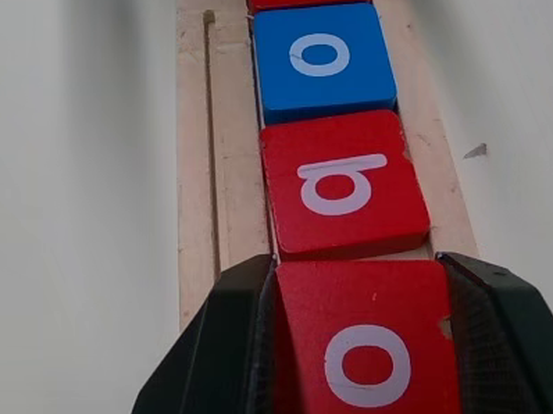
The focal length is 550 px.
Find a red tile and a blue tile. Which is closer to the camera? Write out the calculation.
Red tile: pixel (367, 367), depth ≈ 8.6 cm
Blue tile: pixel (324, 61), depth ≈ 12.0 cm
Compare the depths: 8.6 < 12.0
Answer: red tile
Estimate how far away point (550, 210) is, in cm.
12.2
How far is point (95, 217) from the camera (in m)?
0.124
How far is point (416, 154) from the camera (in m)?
0.120
